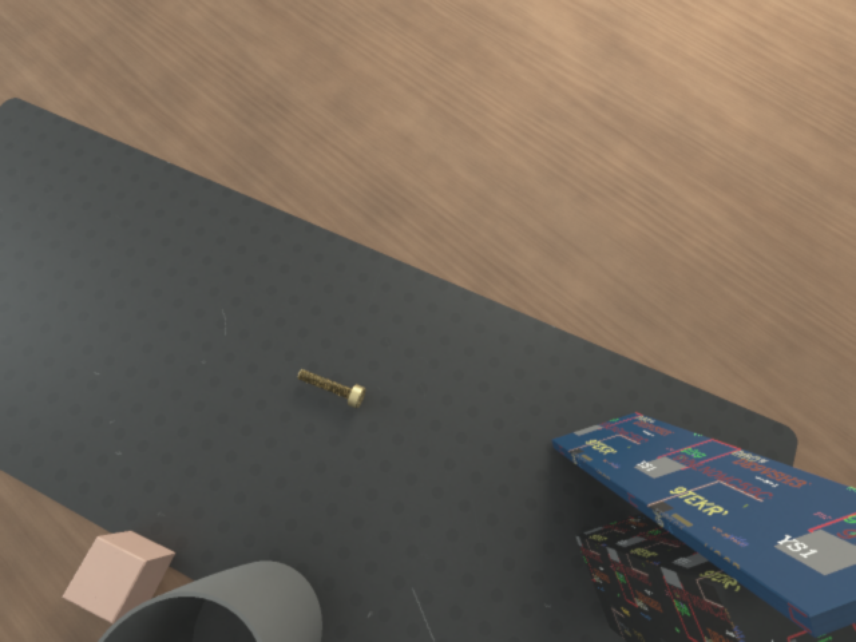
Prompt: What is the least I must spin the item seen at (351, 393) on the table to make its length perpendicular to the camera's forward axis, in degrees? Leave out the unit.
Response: 21

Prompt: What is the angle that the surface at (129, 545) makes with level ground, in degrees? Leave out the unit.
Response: 89

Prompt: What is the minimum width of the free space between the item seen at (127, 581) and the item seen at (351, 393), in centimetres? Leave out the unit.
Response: 13.1

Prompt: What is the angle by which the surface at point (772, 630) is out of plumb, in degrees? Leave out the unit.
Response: 90

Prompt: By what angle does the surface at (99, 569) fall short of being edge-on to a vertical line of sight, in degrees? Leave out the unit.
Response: 90

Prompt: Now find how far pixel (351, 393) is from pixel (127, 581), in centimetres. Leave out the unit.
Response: 16.2

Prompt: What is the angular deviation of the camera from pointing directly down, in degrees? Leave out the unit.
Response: 19

